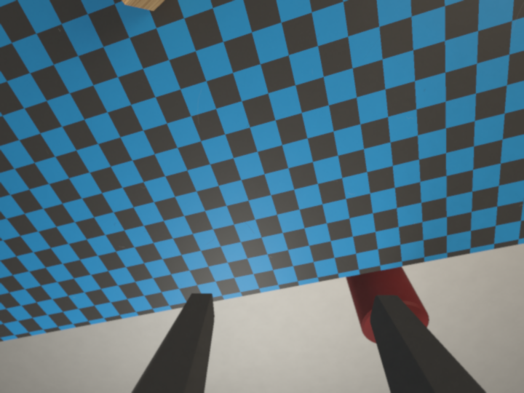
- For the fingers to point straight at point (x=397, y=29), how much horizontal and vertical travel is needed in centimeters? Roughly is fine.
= right: 11 and up: 8
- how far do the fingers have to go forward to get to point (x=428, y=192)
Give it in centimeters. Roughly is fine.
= 23
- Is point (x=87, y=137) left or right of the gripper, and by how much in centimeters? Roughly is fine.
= left: 20
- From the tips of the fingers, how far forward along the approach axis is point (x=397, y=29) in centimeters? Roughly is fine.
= 23
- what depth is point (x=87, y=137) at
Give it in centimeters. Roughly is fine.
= 32
